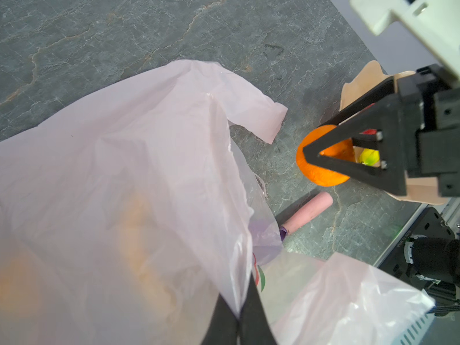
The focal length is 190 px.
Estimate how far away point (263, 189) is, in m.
0.318
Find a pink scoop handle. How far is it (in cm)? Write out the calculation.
Pixel: (321, 200)
Edge pixels: (285, 229), (330, 195)
Apparent size = √((330 − 285)² + (229 − 195)²) = 56 px
True size ≈ 9.3 cm
Depth = focal length × true size ÷ apparent size = 190 × 9.3 ÷ 56 = 31.6 cm
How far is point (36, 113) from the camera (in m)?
0.275
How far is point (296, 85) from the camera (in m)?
0.389
